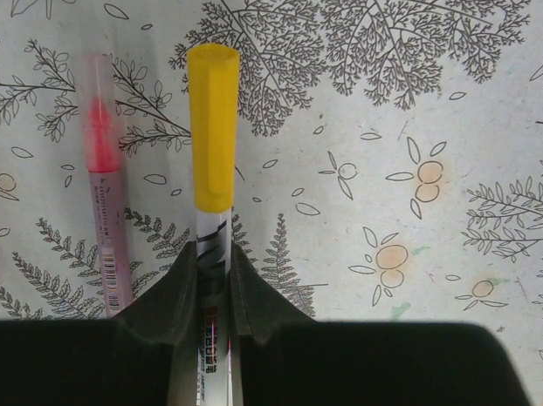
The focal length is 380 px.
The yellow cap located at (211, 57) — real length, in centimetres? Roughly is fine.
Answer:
4 cm
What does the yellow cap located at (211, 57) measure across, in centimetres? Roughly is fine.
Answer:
1 cm
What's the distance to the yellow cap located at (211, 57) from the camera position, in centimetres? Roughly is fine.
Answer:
8 cm
